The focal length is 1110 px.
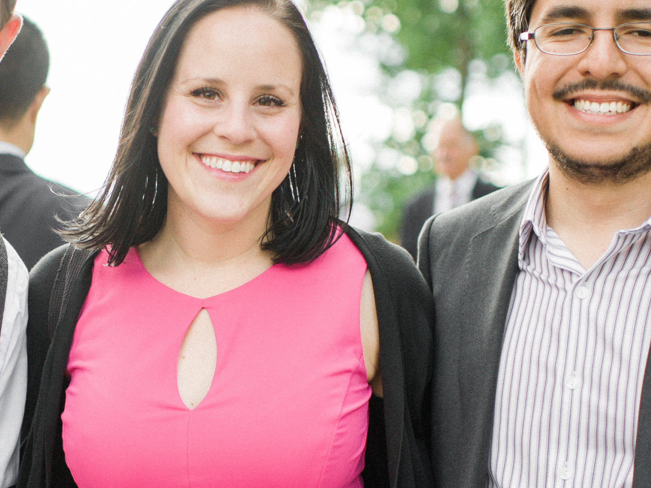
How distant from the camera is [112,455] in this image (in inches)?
78.9

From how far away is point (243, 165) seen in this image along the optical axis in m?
2.14

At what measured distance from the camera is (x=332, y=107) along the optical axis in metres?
2.44

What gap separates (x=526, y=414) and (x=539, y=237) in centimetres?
33

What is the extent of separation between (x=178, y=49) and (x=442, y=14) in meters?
15.3

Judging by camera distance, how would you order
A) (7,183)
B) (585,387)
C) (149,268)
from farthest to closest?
(7,183)
(149,268)
(585,387)

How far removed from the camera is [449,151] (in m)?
8.29

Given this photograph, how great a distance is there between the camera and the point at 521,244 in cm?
209

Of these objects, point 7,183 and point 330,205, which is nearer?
point 330,205

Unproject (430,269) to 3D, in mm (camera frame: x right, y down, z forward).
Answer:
(214, 55, 2364)

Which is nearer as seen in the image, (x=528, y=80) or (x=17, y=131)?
(x=528, y=80)

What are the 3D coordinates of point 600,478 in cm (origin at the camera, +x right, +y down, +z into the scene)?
(44, 39, 188)

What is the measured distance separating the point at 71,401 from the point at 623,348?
996 millimetres

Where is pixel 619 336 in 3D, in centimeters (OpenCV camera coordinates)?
(48, 16, 194)

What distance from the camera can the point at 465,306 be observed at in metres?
2.16

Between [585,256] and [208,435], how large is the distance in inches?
29.1

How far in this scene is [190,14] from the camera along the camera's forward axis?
2.21 metres

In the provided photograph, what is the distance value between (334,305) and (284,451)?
0.32 m

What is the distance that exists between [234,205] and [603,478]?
809mm

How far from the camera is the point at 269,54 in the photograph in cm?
219

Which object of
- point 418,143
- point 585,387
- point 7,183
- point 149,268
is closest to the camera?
point 585,387

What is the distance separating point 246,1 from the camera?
2227 mm

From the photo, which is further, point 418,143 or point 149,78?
point 418,143
